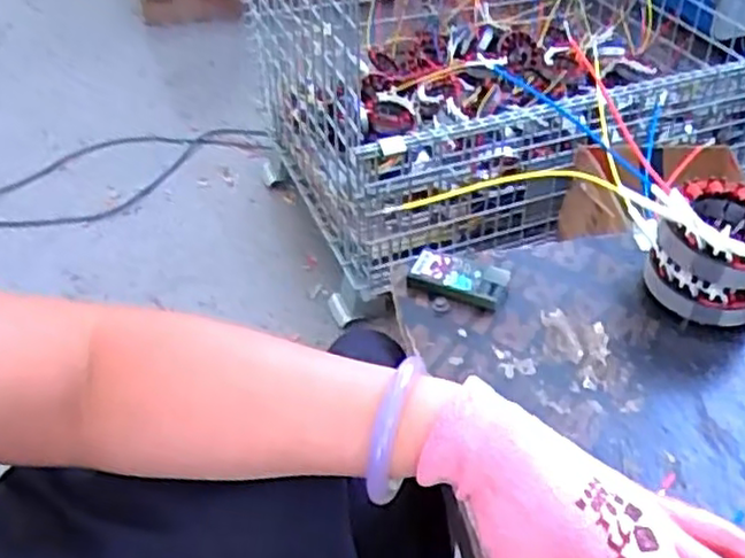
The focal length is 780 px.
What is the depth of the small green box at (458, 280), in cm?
54.7
